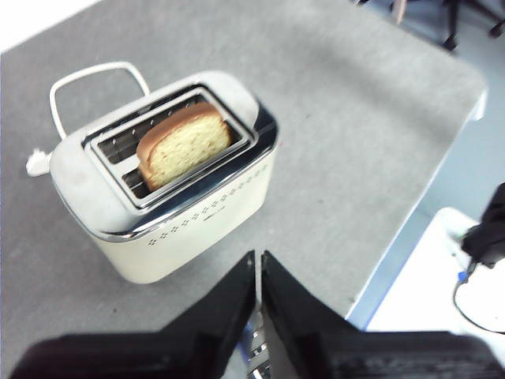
Would the toaster sit on the left once the photo is rotated through 180 degrees?

no

Which side edge, right or left, could the white plug reach with the shorter sideways trip?

left

If you cut the photo vertically between the toaster and the white plug, would the white plug be on the right-hand piece?

no

